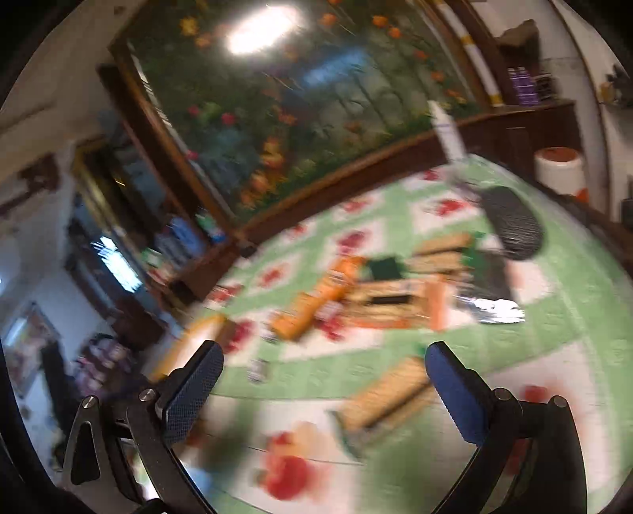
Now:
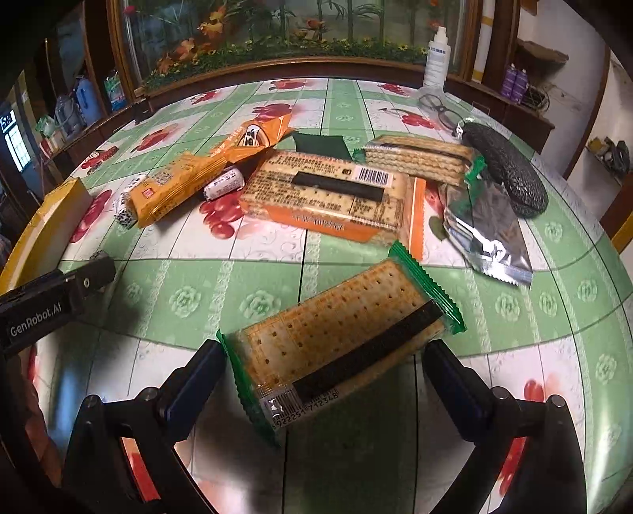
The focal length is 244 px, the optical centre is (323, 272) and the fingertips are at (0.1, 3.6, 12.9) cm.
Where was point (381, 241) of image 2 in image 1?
[418, 325]
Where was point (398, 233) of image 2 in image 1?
[426, 318]
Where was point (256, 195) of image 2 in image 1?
[347, 315]
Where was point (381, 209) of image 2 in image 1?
[414, 308]
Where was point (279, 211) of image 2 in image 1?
[361, 322]
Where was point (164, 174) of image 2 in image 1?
[293, 311]
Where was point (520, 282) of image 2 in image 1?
[515, 318]
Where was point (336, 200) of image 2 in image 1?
[390, 309]
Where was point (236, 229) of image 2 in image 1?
[341, 335]
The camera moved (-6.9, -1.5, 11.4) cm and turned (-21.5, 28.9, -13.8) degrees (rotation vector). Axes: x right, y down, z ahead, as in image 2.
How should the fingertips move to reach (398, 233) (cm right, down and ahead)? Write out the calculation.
Same point in image 1: (426, 318)
Lens distortion: small
With the camera's turn undone = (426, 318) rotated by (21.5, -28.9, 13.8) degrees = (295, 231)
Disparity in x = 295 − 398 = -103 px
Pixels from centre = 295 − 323 = -28 px
Depth = (focal length × move right − pixels from centre × move ahead) / disparity = (244 × (-6.9) − (-28) × 11.4) / (-103) = (-1683.6 − (-319.2)) / (-103) = -1364.4 / (-103) = 13.2 cm
Right of the camera ≈ 4.2 cm
Down from the camera ≈ -2.2 cm
From the fingertips = (right, down, depth) − fingertips = (4.2, -2.2, 13.2) − (0.1, 3.6, 12.9) = (4.1, -5.8, 0.3) cm
Is that point where the fingertips would close? no
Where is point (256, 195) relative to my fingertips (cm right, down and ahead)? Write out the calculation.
Same point in image 1: (347, 315)
Lens distortion: too large to triangulate
Depth ≈ 14.7 cm
Right of the camera ≈ -4.3 cm
Down from the camera ≈ -4.9 cm
From the fingertips = (right, down, depth) − fingertips = (-4.3, -4.9, 14.7) − (0.1, 3.6, 12.9) = (-4.4, -8.5, 1.8) cm
Is that point where the fingertips would close? no
